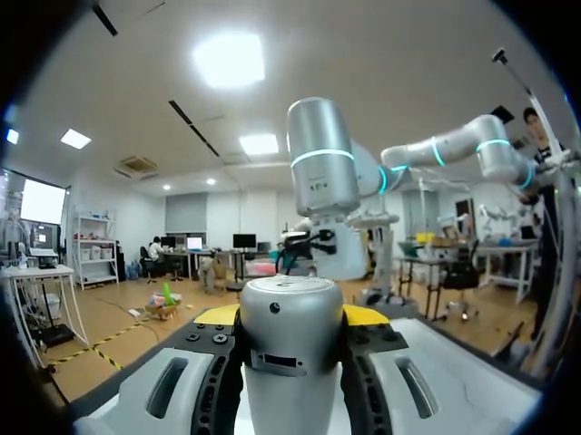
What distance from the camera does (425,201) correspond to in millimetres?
4124

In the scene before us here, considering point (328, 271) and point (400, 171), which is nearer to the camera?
point (328, 271)

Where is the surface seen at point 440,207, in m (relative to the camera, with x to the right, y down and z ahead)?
(3.994, -0.445, 4.167)

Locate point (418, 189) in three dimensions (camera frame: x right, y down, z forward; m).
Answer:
(3.341, -0.935, 4.410)

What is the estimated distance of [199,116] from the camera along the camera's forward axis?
2056mm

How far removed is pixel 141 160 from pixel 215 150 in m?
1.677

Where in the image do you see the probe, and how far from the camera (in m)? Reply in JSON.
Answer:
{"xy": [290, 354], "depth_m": 0.070}

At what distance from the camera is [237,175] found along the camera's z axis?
4131 mm

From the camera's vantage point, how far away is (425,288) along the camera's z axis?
2637mm

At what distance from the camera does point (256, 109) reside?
7.000 feet

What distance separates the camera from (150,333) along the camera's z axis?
4.453 ft

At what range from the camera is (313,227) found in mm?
260

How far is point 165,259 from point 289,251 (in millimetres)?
5301

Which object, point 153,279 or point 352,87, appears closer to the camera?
point 352,87

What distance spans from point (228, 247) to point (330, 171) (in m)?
4.769

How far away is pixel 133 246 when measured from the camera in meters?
3.718

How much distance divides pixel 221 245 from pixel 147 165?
2682 mm

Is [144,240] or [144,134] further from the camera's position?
[144,240]
